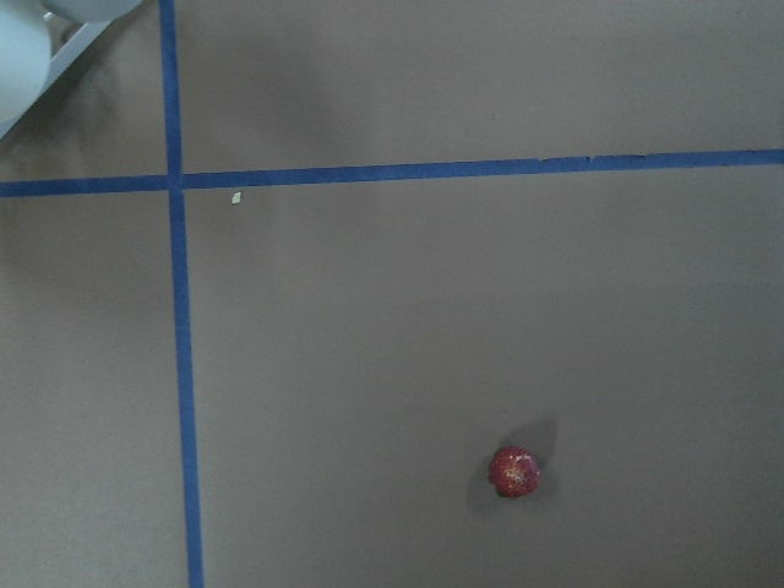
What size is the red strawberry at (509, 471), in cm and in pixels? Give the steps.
Actual span ≈ 3.0 cm
Endpoints: (489, 471), (539, 471)
Span in the image = 539 - 489 = 50 px
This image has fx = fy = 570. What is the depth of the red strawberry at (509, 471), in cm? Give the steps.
Distance = focal length · actual span / span in the image = 570 · 3.0 / 50 = 34.2 cm
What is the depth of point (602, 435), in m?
0.37
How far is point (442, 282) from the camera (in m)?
0.37
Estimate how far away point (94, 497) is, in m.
0.37
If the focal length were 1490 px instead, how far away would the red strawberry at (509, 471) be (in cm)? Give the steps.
Distance = focal length · actual span / span in the image = 1490 · 3.0 / 50 = 89.4 cm
